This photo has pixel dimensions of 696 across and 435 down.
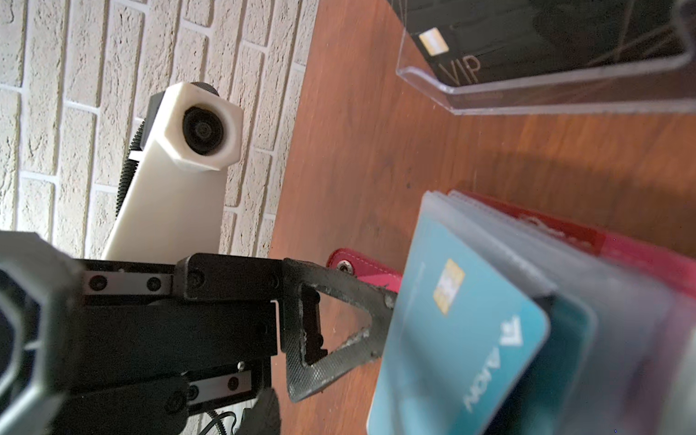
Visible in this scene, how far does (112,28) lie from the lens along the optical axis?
46.9 centimetres

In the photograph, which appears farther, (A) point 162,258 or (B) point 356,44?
(B) point 356,44

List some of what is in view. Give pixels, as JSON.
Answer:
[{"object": "teal card", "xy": [452, 364]}]

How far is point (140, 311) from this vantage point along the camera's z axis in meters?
0.122

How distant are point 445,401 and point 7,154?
2.187 feet

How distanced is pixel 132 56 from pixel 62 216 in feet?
0.869

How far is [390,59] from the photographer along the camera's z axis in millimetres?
207

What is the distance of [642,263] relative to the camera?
0.067 meters

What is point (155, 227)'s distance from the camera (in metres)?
0.138

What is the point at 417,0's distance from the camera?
10.0 cm

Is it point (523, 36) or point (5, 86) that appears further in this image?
point (5, 86)

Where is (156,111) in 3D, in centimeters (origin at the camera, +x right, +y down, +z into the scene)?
(-8.7, -4.5, 14.0)

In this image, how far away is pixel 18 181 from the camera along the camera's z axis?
1.522 feet

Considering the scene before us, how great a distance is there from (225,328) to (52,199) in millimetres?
539

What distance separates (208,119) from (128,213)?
5.3 centimetres

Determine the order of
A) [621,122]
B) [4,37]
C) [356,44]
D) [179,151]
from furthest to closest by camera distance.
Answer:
[4,37], [356,44], [179,151], [621,122]

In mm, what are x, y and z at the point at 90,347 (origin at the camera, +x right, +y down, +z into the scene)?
(-93, 44, 109)

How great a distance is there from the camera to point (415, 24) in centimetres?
11.0
